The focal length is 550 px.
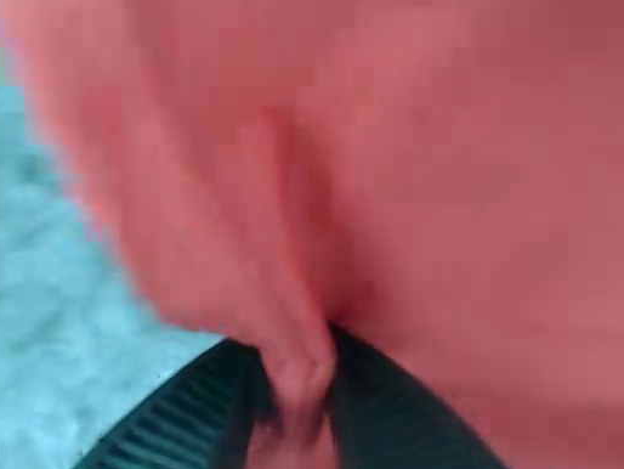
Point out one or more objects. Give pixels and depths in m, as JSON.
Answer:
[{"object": "red cloth", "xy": [413, 133], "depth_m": 0.099}]

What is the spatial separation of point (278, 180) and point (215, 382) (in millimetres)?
40

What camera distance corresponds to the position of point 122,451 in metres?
0.086

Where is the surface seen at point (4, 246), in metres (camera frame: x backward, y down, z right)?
(-0.109, 0.002, -0.061)

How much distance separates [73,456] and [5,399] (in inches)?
0.85

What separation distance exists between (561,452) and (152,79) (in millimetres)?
120

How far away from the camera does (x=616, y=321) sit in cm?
11.4

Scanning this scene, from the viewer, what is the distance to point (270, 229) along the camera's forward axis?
0.344 feet

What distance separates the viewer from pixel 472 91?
96 mm

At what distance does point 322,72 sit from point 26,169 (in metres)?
0.057

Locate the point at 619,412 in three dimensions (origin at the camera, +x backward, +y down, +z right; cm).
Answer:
(-12.3, 4.0, 6.9)

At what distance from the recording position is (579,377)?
0.120 meters

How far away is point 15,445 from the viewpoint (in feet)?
0.430

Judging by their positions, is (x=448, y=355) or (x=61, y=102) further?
(x=448, y=355)

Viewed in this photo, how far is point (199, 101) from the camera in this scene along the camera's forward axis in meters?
0.095

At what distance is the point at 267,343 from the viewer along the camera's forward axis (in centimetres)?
11.4

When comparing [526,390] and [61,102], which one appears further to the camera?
[526,390]
